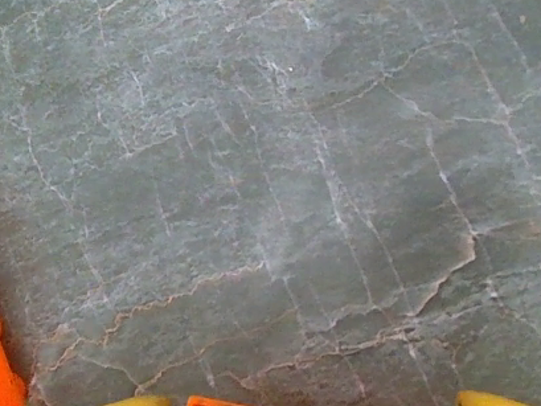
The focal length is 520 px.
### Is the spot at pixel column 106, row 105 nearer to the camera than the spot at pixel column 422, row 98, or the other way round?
The spot at pixel column 422, row 98, it seems.

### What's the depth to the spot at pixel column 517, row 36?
It's 9.4 centimeters away.

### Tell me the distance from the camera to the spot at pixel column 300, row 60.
10.7 centimeters or so.

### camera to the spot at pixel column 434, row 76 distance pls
Around 9.9 centimeters.

